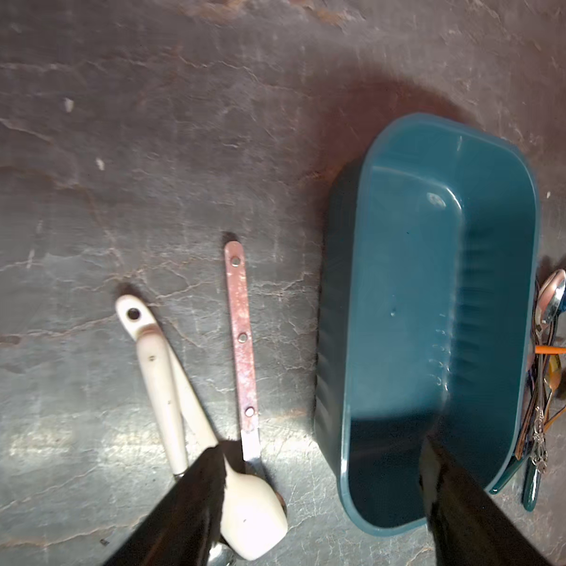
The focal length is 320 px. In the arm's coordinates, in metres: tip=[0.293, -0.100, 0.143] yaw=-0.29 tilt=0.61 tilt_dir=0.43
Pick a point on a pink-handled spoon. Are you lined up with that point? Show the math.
Pink-handled spoon: pixel (239, 343)
Going straight down, the gripper lands at: (237, 352)
Offset right in the image ≈ 0.001 m
Offset up in the image ≈ 0.006 m
Image right, in the arm's axes = (cos(yaw), sin(yaw)) = (cos(-0.29), sin(-0.29)) = (0.958, -0.286)
Image up, in the arm's axes = (-sin(yaw), cos(yaw)) = (0.286, 0.958)
Move = offset right × image right + offset up × image up = 0.001 × (0.958, -0.286) + 0.006 × (0.286, 0.958) = (0.003, 0.005) m
New position = tip + move = (0.293, -0.100) + (0.003, 0.005) = (0.296, -0.095) m
Length of the move = √(0.003² + 0.005²) = 0.006 m
Lined up (within 0.02 m)? 0.006 < 0.02, so yes
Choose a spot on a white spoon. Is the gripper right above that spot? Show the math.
White spoon: pixel (253, 510)
Going straight down, the gripper lands at: (237, 352)
Offset right in the image ≈ 0.004 m
Offset up in the image ≈ -0.092 m
Image right, in the arm's axes = (cos(yaw), sin(yaw)) = (cos(-0.29), sin(-0.29)) = (0.958, -0.286)
Image up, in the arm's axes = (-sin(yaw), cos(yaw)) = (0.286, 0.958)
Move = offset right × image right + offset up × image up = 0.004 × (0.958, -0.286) + (-0.092) × (0.286, 0.958) = (-0.022, -0.089) m
New position = tip + move = (0.293, -0.100) + (-0.022, -0.089) = (0.271, -0.189) m
Length of the move = √((-0.022)² + (-0.089)²) = 0.092 m
Lined up (within 0.02 m)? 0.092 ≥ 0.02, so no
